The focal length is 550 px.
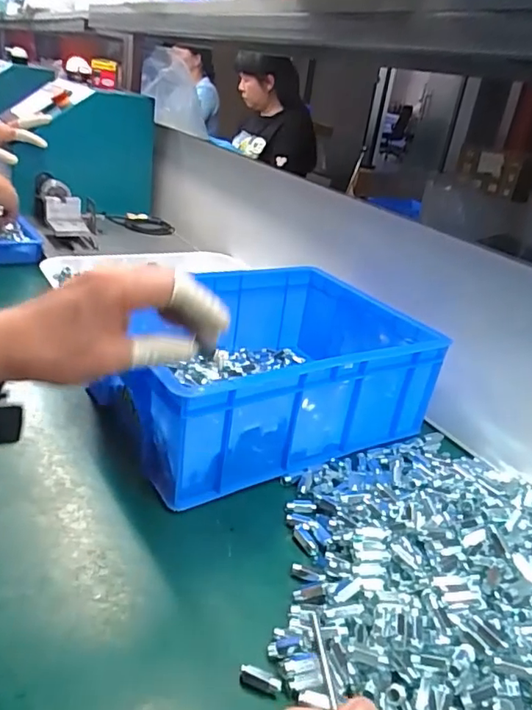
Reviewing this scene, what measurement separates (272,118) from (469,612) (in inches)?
88.69

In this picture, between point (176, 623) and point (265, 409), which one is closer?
point (176, 623)

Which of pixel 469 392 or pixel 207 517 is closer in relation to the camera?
pixel 207 517

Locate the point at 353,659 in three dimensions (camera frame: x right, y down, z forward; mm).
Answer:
(58, 203, 368)

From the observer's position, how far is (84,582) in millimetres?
421

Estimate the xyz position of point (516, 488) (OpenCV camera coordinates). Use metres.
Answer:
(0.240, 0.128, 0.530)

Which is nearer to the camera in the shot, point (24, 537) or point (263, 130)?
point (24, 537)

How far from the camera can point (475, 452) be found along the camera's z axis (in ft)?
2.057

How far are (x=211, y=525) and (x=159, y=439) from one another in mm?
89

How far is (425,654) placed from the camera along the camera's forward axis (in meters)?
0.377

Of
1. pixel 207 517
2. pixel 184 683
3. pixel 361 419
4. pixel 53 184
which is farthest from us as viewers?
pixel 53 184

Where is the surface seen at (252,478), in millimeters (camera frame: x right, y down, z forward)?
(-13, 120, 534)

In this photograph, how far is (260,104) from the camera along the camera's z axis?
7.431ft

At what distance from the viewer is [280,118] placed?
7.535ft

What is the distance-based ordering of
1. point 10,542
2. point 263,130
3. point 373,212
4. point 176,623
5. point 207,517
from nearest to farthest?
point 176,623, point 10,542, point 207,517, point 373,212, point 263,130

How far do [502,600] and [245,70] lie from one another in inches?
88.70

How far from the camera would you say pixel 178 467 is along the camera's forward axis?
495 millimetres

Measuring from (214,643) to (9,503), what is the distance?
0.221 meters

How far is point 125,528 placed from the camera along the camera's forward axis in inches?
18.88

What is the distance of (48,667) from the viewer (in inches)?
14.14

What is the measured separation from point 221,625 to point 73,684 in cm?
10.4

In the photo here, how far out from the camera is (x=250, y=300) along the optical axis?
0.743 m

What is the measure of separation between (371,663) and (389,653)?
15 mm
